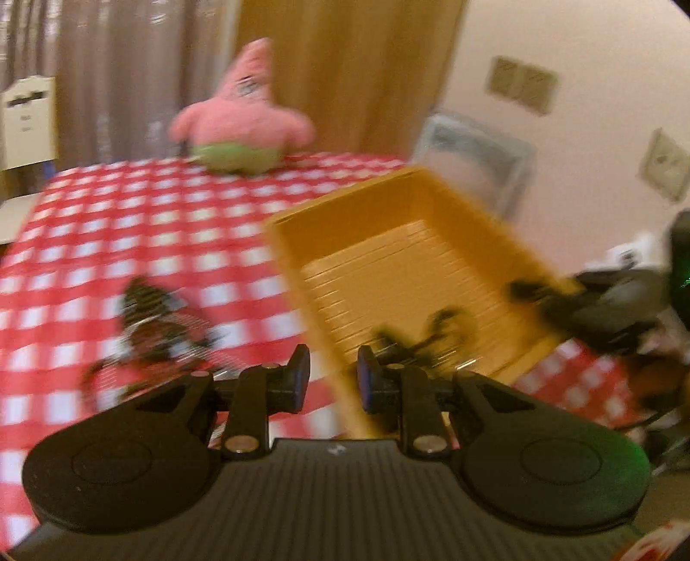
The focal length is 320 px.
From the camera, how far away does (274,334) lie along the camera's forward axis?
0.291 meters

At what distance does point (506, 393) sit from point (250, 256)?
1.098ft

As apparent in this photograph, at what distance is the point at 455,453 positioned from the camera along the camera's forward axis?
0.187ft

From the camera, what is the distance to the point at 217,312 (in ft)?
0.965

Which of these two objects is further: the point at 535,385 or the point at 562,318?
the point at 535,385

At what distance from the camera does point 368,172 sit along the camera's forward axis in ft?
2.097

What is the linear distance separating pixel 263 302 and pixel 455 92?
0.664m

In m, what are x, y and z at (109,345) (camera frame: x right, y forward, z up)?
(-0.203, 0.229, -0.064)

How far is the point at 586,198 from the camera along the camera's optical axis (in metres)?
0.410

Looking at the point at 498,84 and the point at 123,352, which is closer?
the point at 123,352

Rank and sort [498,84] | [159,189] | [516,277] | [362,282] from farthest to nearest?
1. [498,84]
2. [159,189]
3. [362,282]
4. [516,277]

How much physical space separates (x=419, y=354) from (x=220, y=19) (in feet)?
2.066

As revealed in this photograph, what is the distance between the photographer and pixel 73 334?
0.728 ft

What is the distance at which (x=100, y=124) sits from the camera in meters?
0.472

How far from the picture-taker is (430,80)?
643mm

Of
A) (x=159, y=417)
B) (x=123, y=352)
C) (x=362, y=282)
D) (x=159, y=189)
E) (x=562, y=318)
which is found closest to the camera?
(x=159, y=417)

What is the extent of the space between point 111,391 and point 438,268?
33.7 cm

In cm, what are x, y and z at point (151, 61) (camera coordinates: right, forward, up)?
(-35.6, 43.9, 40.5)

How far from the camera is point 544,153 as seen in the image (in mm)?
473

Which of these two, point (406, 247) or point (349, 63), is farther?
point (349, 63)

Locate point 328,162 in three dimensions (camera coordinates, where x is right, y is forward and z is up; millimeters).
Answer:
(-16, 639, 229)

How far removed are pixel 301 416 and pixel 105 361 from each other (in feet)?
0.570

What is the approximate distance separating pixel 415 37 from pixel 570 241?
53.0cm
